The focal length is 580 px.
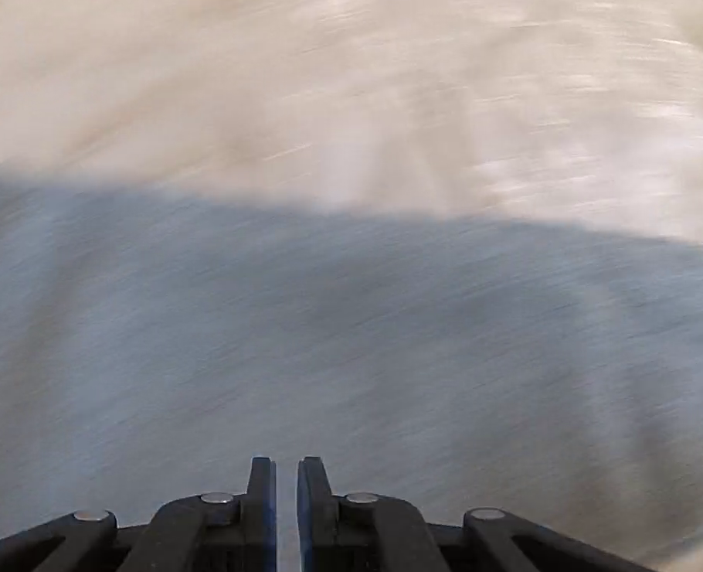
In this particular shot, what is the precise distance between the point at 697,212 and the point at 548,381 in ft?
0.608

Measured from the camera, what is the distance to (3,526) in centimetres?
17.2

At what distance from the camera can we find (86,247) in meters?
0.234

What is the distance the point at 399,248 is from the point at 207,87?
158 millimetres

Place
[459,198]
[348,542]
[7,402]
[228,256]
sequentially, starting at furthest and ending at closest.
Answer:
[459,198], [228,256], [7,402], [348,542]

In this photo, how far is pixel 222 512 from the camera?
0.318 ft

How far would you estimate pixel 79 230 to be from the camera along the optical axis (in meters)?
0.236

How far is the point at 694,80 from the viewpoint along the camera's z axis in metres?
0.398

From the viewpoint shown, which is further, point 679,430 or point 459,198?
point 459,198

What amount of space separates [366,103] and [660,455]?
0.240 meters

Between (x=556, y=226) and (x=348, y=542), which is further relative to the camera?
(x=556, y=226)

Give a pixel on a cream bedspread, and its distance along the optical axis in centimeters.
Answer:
(275, 25), 35.8 centimeters

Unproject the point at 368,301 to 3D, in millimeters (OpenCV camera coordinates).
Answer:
(7, 6, 238)

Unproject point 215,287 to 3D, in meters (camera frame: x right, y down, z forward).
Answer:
(-0.056, 0.000, 0.234)

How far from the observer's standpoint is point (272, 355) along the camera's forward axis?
0.728ft

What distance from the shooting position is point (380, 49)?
35.3 centimetres

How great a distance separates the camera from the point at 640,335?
246mm

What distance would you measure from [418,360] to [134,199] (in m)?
0.144
